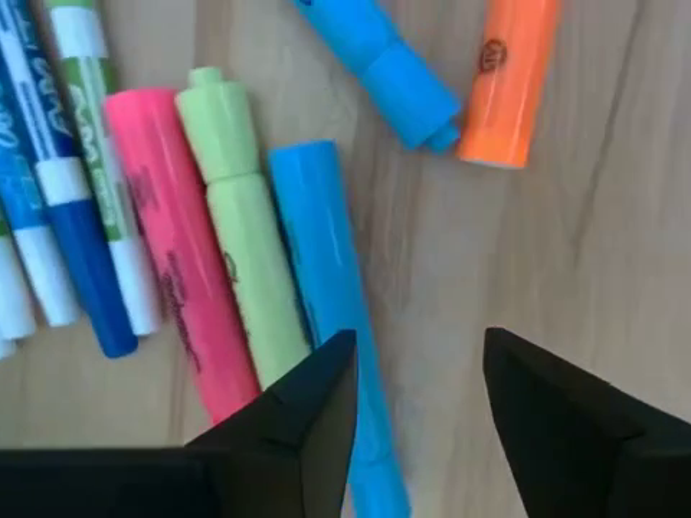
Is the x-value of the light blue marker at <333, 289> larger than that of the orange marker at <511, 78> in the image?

No.

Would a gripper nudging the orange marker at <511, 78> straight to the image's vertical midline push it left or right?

Left.

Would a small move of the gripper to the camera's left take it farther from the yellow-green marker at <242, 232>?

No.

